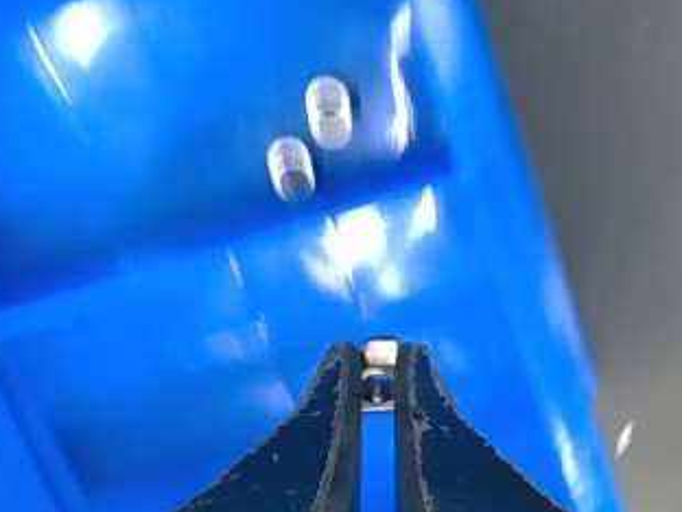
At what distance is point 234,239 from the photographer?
0.857ft

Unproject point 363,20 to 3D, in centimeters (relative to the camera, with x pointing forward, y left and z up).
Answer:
(23.7, -0.7, 6.5)

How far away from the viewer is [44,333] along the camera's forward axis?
29.1 centimetres

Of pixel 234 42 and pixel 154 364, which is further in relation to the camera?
pixel 154 364

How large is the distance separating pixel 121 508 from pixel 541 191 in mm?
177

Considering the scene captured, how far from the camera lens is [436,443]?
3.82 inches

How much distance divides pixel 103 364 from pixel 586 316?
157 mm

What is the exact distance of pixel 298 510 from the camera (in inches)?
3.11

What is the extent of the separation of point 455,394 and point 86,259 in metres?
0.125

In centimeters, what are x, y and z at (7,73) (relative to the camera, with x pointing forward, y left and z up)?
(26.8, 10.2, 5.6)

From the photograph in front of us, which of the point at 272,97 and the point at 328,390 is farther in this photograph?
the point at 272,97

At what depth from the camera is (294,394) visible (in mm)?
277

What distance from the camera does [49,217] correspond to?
27.9 cm

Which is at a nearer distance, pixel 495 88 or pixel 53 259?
pixel 495 88

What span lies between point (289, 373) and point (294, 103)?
3.36 inches

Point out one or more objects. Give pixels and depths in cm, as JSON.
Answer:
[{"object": "tray", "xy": [471, 152], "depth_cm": 16.1}, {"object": "tiny silver nut", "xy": [383, 357], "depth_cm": 13.2}]

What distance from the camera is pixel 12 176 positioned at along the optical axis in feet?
0.912

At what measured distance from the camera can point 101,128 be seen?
26.6 cm
